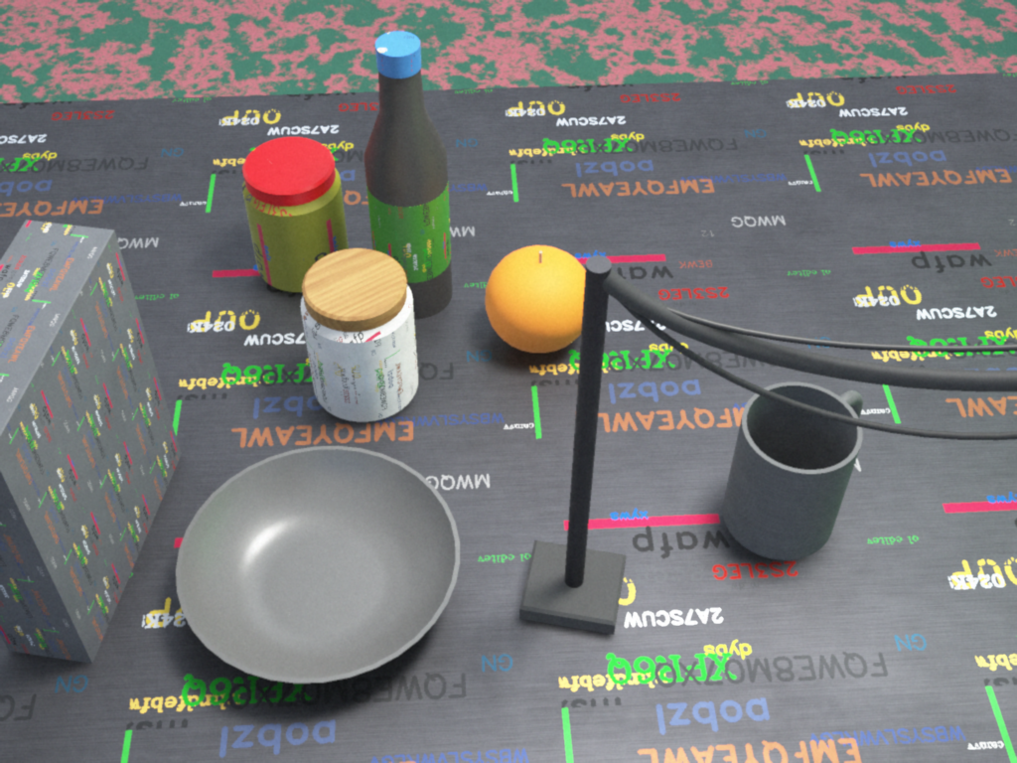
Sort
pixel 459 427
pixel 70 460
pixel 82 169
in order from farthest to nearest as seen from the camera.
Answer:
1. pixel 82 169
2. pixel 459 427
3. pixel 70 460

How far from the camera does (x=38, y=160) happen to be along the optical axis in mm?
1129

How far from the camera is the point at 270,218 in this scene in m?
0.955

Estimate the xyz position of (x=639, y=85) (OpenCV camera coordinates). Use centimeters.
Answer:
(12.4, -28.1, 120.8)

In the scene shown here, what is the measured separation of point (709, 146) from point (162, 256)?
1.607 ft

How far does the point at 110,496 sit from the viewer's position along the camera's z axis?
791mm

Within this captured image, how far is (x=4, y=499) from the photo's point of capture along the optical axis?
66.8 cm

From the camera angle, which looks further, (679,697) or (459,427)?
(459,427)

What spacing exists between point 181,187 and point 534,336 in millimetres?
375

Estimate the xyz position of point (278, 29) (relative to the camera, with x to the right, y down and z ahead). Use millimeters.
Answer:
(-429, -656, 2367)

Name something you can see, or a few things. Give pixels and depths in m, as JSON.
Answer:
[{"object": "bottle", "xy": [409, 178], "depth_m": 0.895}, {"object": "mug", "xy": [781, 494], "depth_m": 0.799}]

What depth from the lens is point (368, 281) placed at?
2.853ft

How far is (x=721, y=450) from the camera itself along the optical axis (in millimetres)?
912

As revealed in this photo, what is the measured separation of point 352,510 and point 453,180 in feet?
1.203

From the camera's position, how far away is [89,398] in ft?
2.440

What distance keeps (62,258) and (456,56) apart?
5.485 feet

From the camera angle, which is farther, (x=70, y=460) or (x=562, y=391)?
(x=562, y=391)

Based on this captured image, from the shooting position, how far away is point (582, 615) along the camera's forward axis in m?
0.803
